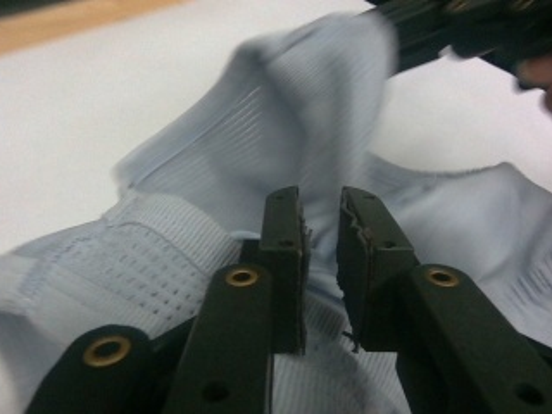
**Question:** How much distance separates the camera from the surface at (478, 135) (metres)? Roughly is fine.
**Answer:** approximately 0.33m

**Question:** The surface at (47, 109): more than 0.1m from the lens or not? Reply YES or NO.
**Answer:** YES

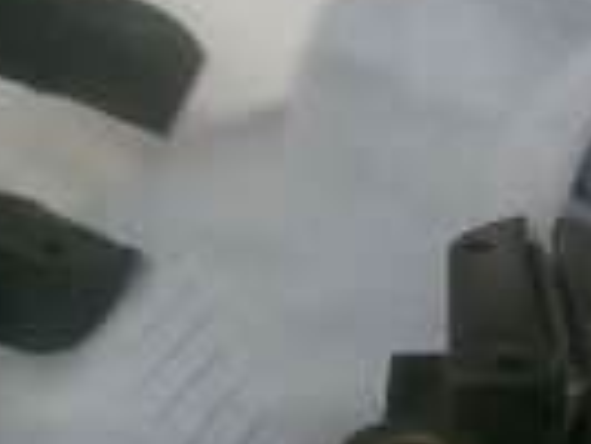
**Question:** How much distance separates the camera from the surface at (157, 37) (metres)? Roughly is fine.
**Answer:** approximately 0.19m

**Question:** The surface at (508, 317): more than 0.11m from the lens or not? Reply YES or NO.
**Answer:** NO

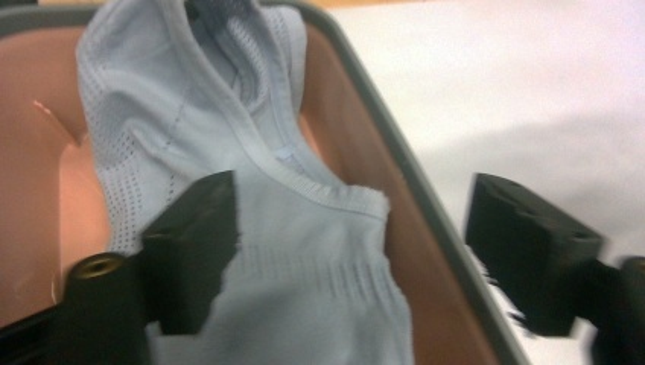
**Question:** How much distance separates the camera from the garment located at (305, 251) (metres)? Roughly is fine.
**Answer:** approximately 0.16m

**Question:** The surface at (408, 329): more than 0.3m from the lens or not? Reply YES or NO.
**Answer:** NO

